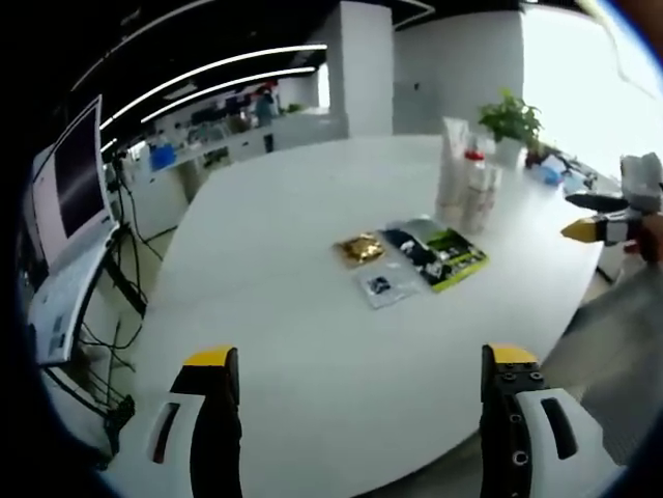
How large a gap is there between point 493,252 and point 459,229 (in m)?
0.076

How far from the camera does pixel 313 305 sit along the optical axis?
25.2cm

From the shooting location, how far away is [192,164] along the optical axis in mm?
2084

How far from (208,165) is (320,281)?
4.407 metres

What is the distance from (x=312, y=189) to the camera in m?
0.522

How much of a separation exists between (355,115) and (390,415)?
289.2cm

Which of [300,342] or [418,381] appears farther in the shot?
[300,342]

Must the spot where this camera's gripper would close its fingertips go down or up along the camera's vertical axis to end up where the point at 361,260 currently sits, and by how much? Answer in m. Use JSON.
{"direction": "up", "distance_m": 0.042}

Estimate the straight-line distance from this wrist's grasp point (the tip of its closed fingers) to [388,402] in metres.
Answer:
0.095

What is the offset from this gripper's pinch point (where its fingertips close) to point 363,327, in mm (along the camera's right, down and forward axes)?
(12, 27, 102)

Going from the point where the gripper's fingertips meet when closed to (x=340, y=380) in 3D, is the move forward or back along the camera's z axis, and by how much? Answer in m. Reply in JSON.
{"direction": "forward", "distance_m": 0.057}

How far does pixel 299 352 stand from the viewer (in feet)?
0.674

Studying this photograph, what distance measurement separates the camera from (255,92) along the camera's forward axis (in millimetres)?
3347

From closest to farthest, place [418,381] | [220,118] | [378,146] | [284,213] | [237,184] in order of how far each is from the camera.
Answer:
[418,381], [284,213], [237,184], [378,146], [220,118]

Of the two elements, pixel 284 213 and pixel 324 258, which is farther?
pixel 284 213

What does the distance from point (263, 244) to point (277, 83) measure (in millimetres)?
6013

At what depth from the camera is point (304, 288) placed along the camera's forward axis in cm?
27.2

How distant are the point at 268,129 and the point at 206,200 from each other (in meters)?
1.915

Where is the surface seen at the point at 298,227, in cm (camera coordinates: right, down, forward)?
(-9.9, -4.9, 38.4)

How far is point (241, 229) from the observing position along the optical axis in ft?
1.294

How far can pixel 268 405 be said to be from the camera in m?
0.159

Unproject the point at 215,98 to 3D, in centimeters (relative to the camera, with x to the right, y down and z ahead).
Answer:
(-301.4, -341.9, 314.6)

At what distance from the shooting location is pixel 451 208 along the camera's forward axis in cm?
36.0

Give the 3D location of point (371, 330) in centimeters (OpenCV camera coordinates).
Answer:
(1.8, 8.0, 22.4)

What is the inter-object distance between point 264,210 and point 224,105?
4.913 meters

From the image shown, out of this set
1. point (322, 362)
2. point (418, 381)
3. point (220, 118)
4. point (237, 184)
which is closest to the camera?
point (418, 381)

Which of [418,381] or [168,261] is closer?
[418,381]
